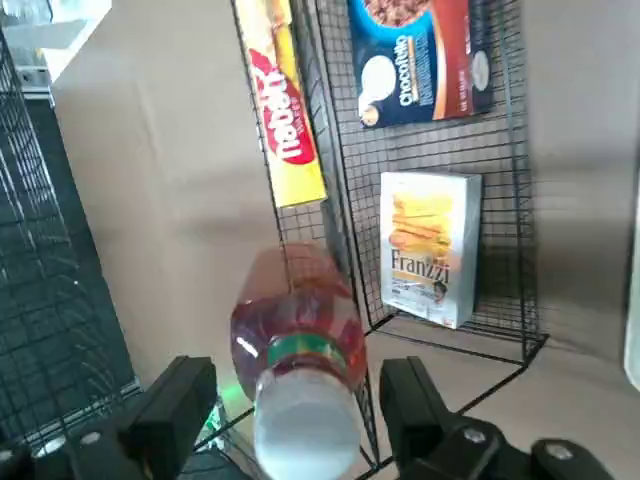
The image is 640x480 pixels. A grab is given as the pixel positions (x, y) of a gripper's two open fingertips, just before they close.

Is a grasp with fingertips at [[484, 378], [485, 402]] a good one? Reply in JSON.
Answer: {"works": true}

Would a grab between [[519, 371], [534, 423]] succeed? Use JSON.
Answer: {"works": false, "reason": "misses"}

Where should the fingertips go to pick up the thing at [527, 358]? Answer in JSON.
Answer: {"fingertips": [[487, 376], [497, 405]]}

